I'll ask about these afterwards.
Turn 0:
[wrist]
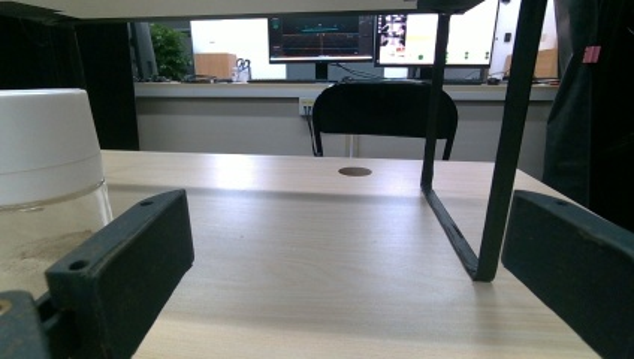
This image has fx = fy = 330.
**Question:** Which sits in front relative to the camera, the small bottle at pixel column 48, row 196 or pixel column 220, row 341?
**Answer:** small bottle at pixel column 48, row 196

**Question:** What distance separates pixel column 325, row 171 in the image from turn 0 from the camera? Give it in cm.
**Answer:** 52.0

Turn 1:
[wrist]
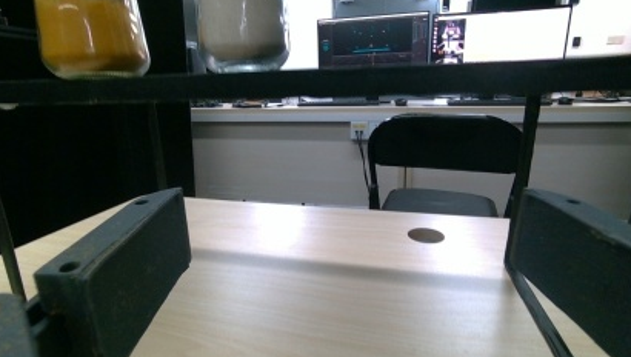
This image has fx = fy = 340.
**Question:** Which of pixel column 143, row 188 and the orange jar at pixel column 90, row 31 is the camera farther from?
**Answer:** pixel column 143, row 188

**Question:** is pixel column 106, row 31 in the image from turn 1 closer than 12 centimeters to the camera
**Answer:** no

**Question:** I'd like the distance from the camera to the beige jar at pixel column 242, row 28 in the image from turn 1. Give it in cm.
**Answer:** 20.4

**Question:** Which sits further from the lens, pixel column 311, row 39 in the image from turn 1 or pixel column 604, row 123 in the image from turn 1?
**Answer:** pixel column 311, row 39 in the image from turn 1

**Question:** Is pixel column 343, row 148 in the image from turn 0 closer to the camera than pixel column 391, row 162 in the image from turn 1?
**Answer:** no

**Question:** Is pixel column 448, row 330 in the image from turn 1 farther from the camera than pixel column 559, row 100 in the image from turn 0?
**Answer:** no

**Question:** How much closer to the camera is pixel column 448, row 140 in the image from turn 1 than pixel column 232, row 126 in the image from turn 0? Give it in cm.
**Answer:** 76.1

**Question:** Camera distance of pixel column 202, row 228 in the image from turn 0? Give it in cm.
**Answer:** 32.6

